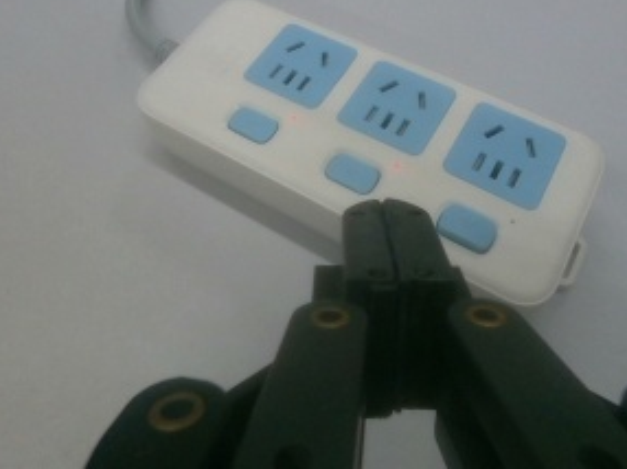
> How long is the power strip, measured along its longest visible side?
162 millimetres
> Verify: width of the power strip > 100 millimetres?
No
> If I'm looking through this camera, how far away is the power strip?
171 millimetres
